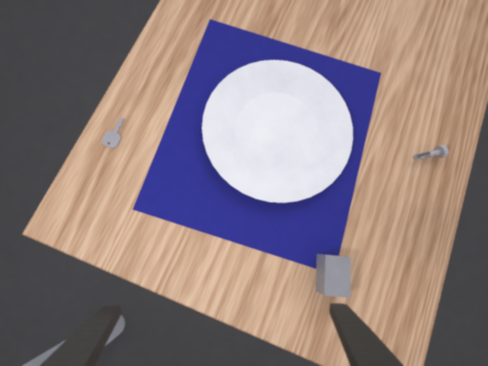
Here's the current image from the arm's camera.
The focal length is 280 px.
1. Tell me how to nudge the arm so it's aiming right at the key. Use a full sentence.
To face the key head-on, the hand should translate 17.1 centimetres left and 2.6 centimetres up.
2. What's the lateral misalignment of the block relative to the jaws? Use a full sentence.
The lateral shift required before the jaws line up with the block is 11.9 centimetres right.
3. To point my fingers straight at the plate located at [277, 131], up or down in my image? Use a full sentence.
To aim directly at the plate, the end effector must shift, in its own camera frame, up.
